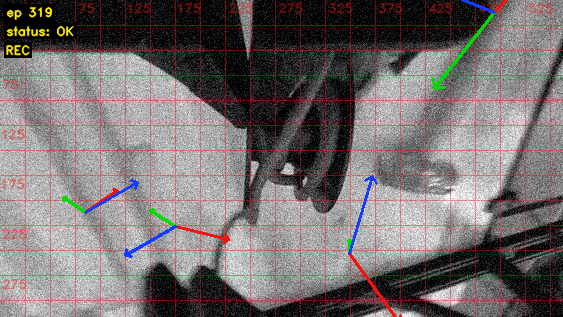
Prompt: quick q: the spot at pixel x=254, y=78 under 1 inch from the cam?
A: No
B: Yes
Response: A

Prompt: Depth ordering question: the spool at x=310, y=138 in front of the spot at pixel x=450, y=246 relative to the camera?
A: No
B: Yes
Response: B

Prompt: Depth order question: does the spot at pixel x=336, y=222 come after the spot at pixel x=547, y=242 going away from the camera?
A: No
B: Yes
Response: A

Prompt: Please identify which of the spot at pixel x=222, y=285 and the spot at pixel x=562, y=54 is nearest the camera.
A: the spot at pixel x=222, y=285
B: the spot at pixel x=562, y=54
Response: A

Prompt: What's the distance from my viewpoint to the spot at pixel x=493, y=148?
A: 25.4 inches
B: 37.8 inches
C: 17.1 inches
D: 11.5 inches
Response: C

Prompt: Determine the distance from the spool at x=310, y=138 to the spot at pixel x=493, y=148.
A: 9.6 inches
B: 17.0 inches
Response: B

